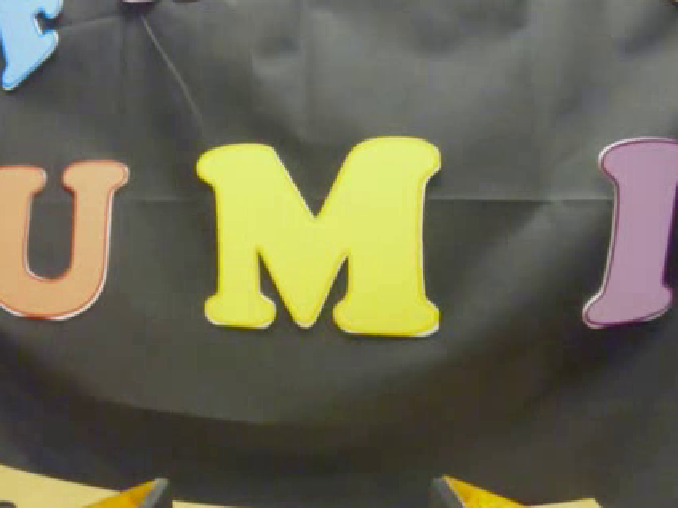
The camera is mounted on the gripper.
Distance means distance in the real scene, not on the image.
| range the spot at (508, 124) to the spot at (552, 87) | 105 millimetres |
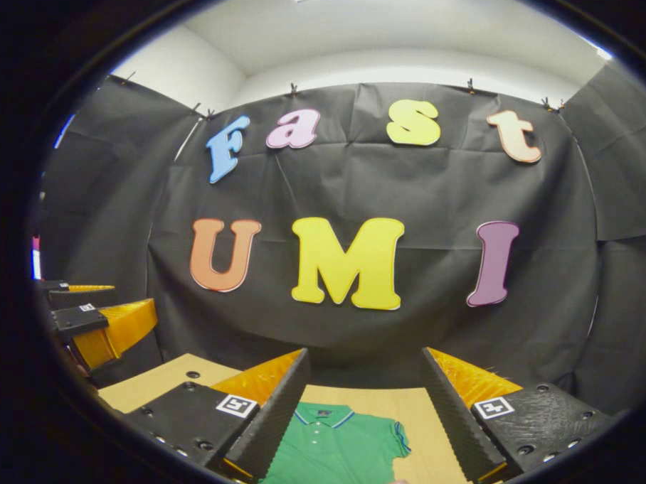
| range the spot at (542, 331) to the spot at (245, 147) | 1490 millimetres |
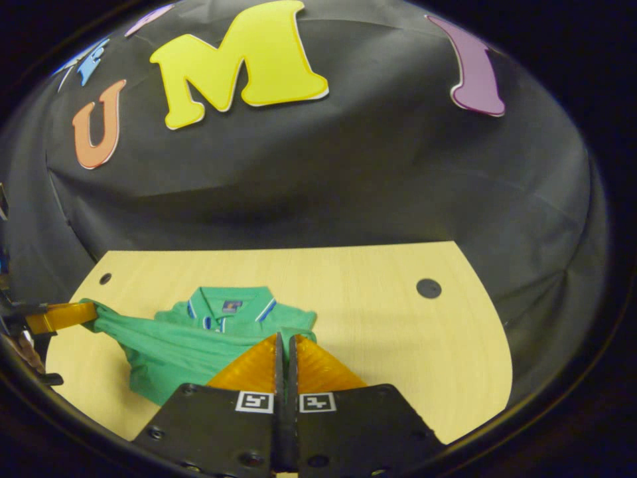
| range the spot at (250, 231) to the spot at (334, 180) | 245 millimetres |
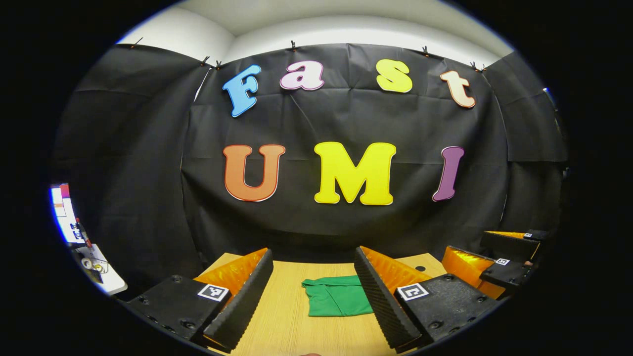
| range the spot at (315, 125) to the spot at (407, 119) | 438 millimetres |
